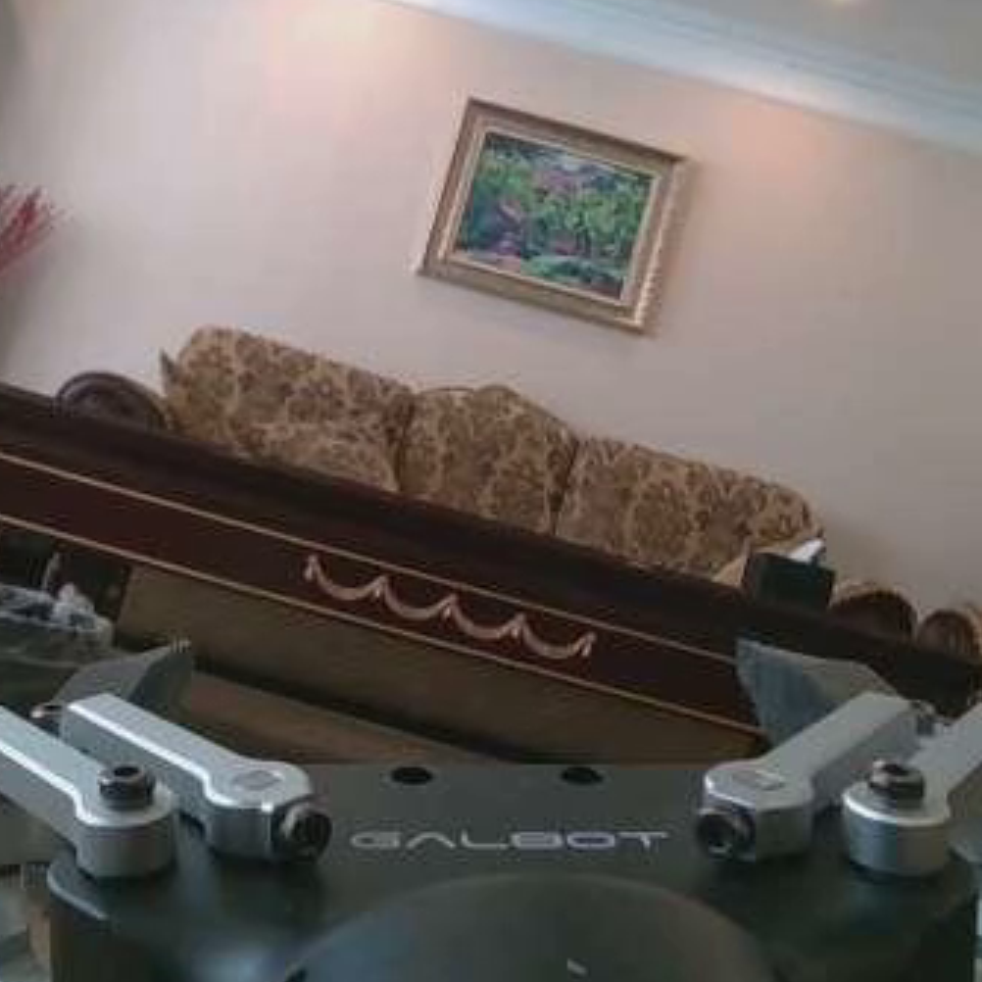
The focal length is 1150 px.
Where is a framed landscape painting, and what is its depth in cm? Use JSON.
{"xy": [554, 216], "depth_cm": 394.3}
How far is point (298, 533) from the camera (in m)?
1.76
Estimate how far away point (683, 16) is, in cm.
400.1
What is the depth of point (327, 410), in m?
3.54
